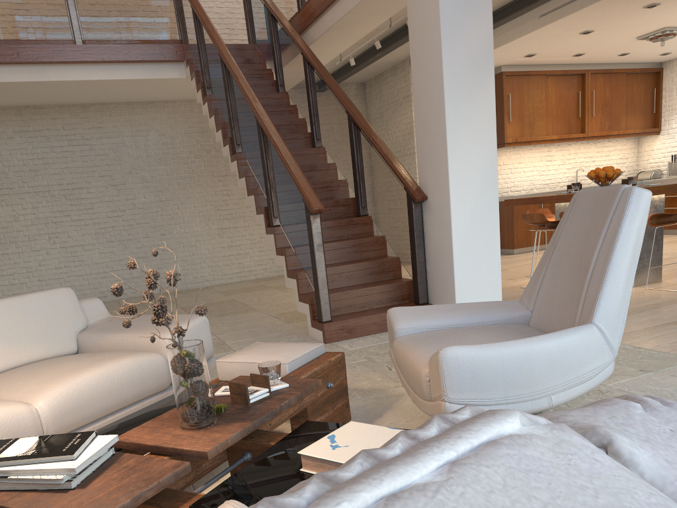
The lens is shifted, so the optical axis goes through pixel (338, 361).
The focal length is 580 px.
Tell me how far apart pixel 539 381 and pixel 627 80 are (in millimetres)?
9905

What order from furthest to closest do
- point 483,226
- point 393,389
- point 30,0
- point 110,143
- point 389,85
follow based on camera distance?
point 389,85, point 110,143, point 30,0, point 483,226, point 393,389

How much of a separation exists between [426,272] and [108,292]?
235 inches

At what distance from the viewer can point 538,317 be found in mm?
2622

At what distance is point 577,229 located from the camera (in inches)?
96.2

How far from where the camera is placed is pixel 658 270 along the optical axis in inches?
219

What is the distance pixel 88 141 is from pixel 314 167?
14.3ft

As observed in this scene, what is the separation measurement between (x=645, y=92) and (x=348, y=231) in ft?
24.6

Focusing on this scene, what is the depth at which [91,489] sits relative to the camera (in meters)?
1.52

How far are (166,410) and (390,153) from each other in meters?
3.50

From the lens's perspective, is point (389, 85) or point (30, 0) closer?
point (30, 0)

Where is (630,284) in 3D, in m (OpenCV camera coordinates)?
(1.11, -0.29, 2.19)

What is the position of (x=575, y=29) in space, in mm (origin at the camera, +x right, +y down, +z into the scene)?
(2898, -4058, 7047)

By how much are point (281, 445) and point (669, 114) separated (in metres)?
10.9

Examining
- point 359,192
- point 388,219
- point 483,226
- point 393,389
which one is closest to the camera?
point 393,389

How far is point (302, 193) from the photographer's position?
173 inches

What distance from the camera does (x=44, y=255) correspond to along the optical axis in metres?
8.54

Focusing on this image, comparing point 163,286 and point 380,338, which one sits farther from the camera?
point 163,286

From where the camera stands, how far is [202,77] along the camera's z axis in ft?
22.0

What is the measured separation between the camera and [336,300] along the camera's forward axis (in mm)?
4805

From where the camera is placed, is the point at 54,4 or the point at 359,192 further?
the point at 54,4

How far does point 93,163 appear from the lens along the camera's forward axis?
28.1ft

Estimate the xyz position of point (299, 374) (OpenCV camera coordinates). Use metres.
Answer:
(-0.17, 0.06, 2.49)
